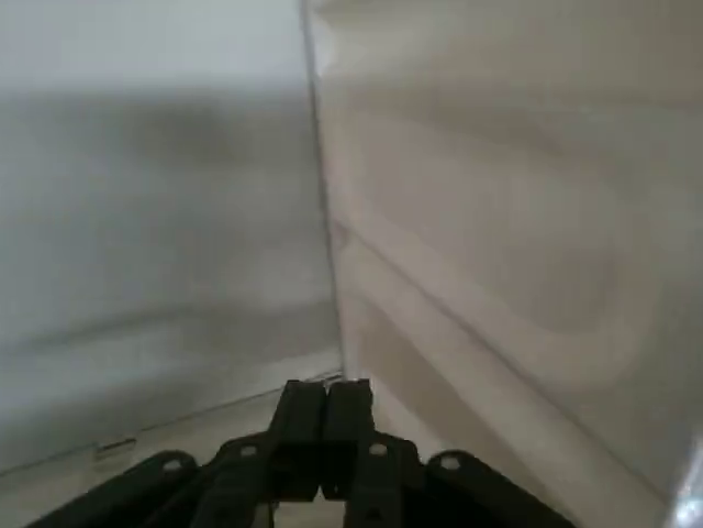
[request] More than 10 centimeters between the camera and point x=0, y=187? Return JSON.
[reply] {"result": true}
